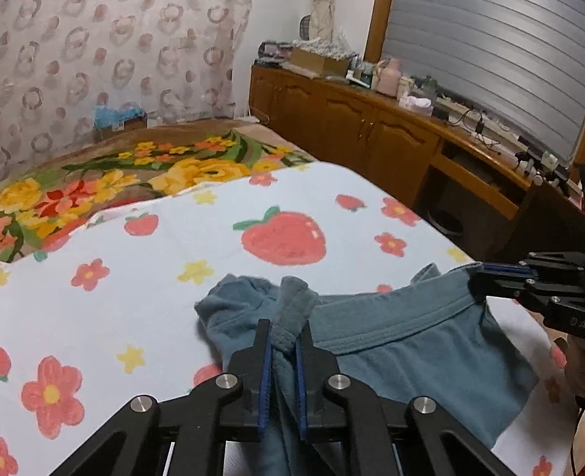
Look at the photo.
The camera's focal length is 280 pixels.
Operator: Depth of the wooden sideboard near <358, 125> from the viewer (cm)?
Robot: 132.8 centimetres
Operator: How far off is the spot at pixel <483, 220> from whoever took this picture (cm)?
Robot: 119.1 centimetres
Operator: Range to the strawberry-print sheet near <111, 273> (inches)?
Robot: 6.9 inches
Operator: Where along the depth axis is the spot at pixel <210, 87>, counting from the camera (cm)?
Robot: 163.9 centimetres
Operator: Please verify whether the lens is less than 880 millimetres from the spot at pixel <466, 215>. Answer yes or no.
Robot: No
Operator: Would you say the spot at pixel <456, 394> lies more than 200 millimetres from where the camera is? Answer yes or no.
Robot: No
